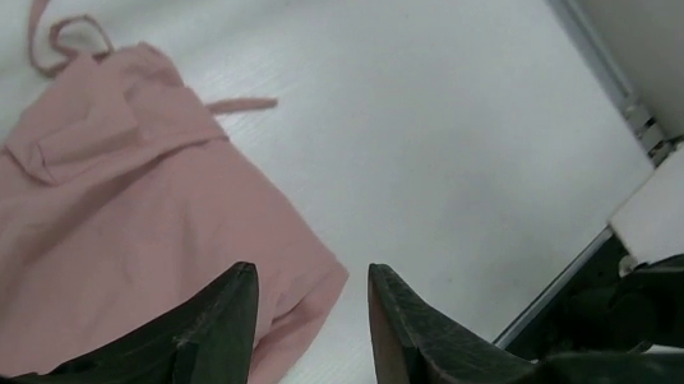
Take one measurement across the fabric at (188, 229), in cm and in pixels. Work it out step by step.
Actual size ≈ 24.2 cm
Opposite edges: (13, 130), (328, 309)
Size in pixels = √((328 − 13)² + (309 − 130)²) = 362 px
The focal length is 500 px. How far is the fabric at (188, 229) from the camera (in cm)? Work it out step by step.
Depth = focal length × actual size / size in pixels = 500 × 24.2 / 362 = 33.4 cm
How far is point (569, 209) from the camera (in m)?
0.536
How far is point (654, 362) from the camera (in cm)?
3.4
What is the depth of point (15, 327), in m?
0.311
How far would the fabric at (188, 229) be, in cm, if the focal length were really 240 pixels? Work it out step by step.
Depth = focal length × actual size / size in pixels = 240 × 24.2 / 362 = 16.0 cm
